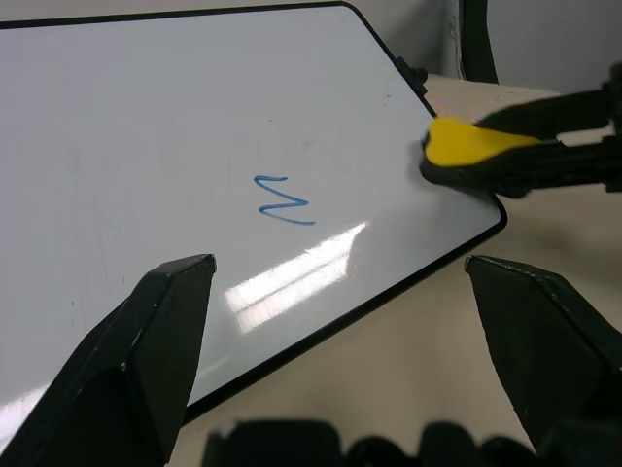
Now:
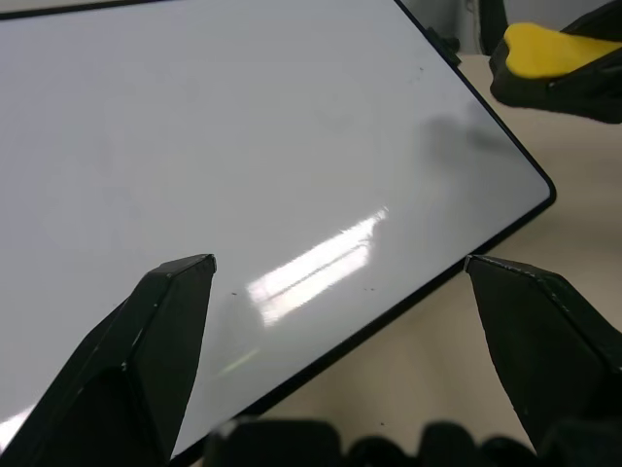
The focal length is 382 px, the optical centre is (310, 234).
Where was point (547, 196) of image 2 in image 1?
[499, 220]
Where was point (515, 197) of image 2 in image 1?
[468, 218]
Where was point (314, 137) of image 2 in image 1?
[281, 155]
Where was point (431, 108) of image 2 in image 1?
[394, 132]
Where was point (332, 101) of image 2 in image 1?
[302, 122]
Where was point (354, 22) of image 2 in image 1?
[328, 50]
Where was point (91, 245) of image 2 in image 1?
[65, 245]
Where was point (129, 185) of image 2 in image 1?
[105, 192]
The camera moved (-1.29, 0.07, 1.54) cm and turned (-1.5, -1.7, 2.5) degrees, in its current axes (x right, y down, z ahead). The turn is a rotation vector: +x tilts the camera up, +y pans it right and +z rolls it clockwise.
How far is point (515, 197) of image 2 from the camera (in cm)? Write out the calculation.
In image 1: (468, 218)
Lens distortion: small
With the camera's turn undone = (468, 218) rotated by (1.5, 1.7, -2.5) degrees = (481, 200)
Disparity in x = 481 - 515 = -34 px
Pixels from centre = 481 - 310 = 171 px
Depth = (focal length * move right - pixels from centre * move ahead) / disparity = (382 * (-1.29) - 171 * 1.54) / (-34) = (-492.78 - 263.34) / (-34) = -756.12 / (-34) = 22.2 cm
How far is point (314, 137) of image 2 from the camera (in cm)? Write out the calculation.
In image 1: (281, 155)
Lens distortion: small
With the camera's turn undone = (281, 155) rotated by (1.5, 1.7, -2.5) degrees = (289, 146)
Disparity in x = 289 - 314 = -25 px
Pixels from centre = 289 - 310 = -21 px
Depth = (focal length * move right - pixels from centre * move ahead) / disparity = (382 * (-1.29) - (-21) * 1.54) / (-25) = (-492.78 - (-32.34)) / (-25) = -460.44 / (-25) = 18.4 cm
